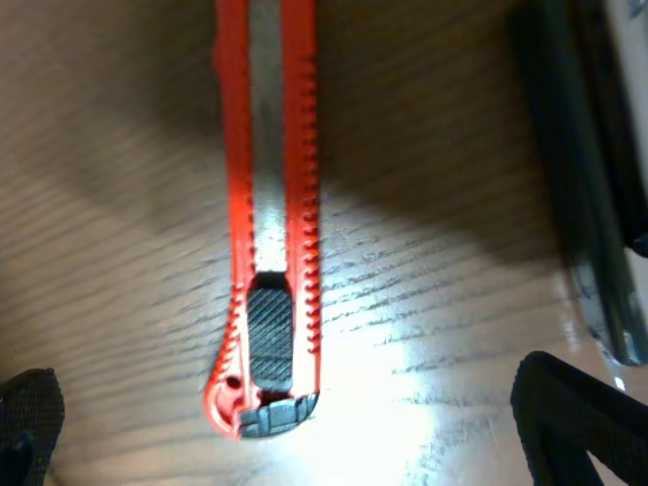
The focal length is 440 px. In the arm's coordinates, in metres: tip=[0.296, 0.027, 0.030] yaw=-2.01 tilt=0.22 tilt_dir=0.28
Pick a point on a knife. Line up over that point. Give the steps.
Knife: pixel (266, 243)
Where the gripper would land: (288, 320)
Offset right in the picture ≈ -0.007 m
Offset up in the picture ≈ 0.023 m
Picture right, in the arm's axes = (cos(yaw), sin(yaw)) = (cos(-2.01), sin(-2.01)) = (-0.425, -0.905)
Picture up, in the arm's axes = (-sin(yaw), cos(yaw)) = (0.905, -0.425)
Move = offset right × picture right + offset up × picture up = -0.007 × (-0.425, -0.905) + 0.023 × (0.905, -0.425) = (0.024, -0.003) m
New position = tip + move = (0.296, 0.027) + (0.024, -0.003) = (0.320, 0.024) m
Length of the move = √(0.024² + (-0.003)²) = 0.024 m
Lined up to begin with (within 0.02 m)? 0.024 ≥ 0.02, so no
